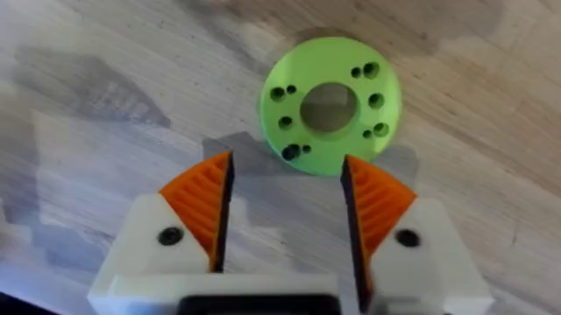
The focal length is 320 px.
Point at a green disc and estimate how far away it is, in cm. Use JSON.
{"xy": [328, 59], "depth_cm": 19.0}
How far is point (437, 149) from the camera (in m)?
0.229
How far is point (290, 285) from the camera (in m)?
0.109
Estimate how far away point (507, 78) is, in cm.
21.0
